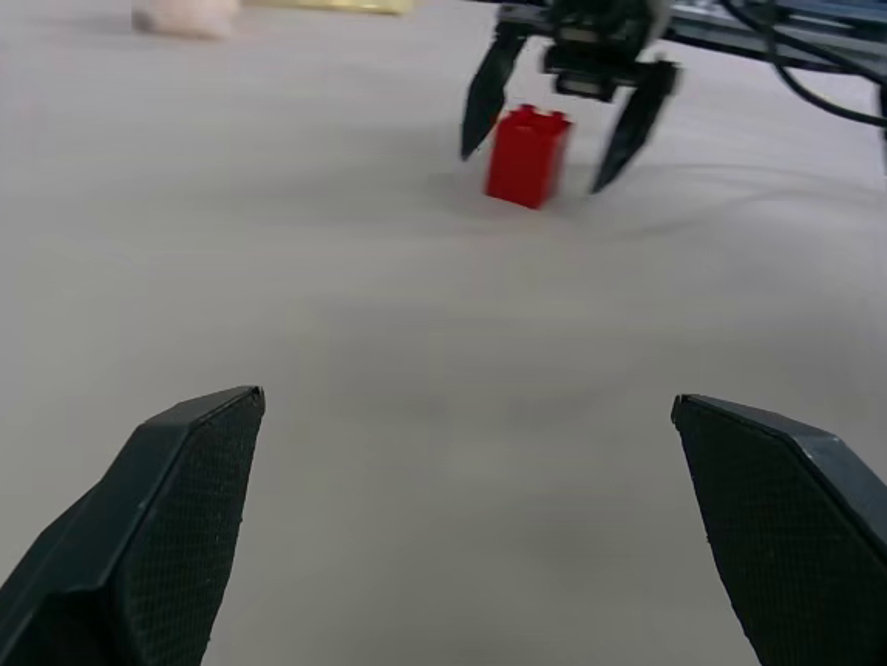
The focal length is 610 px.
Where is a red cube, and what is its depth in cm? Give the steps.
Location: (529, 153)
Opposite edges: (515, 203), (539, 108)
Size in the image = √((539 - 515)² + (203 - 108)²) = 98 px
Actual size ≈ 4.7 cm
Distance from the camera = focal length · actual size / size in the image = 610 · 4.7 / 98 = 29.3 cm
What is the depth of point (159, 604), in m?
0.06
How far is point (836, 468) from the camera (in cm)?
7.0
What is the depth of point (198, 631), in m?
0.07
